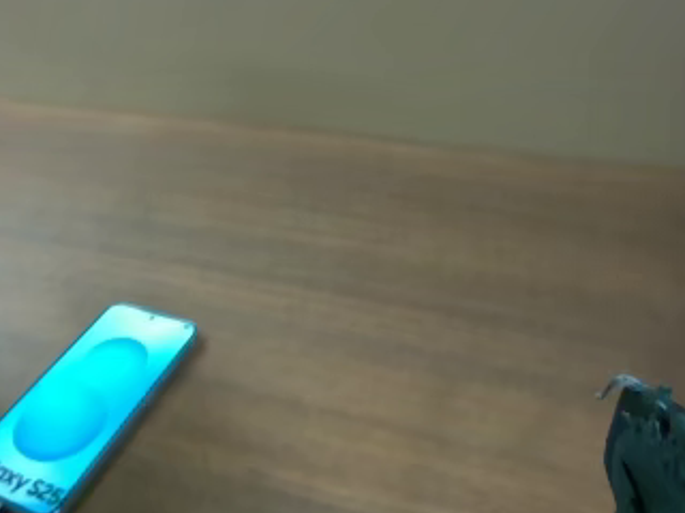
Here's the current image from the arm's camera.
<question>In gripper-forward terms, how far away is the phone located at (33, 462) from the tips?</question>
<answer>188 millimeters</answer>
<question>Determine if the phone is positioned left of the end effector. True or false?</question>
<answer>True</answer>
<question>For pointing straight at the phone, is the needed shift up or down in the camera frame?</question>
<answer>Down</answer>
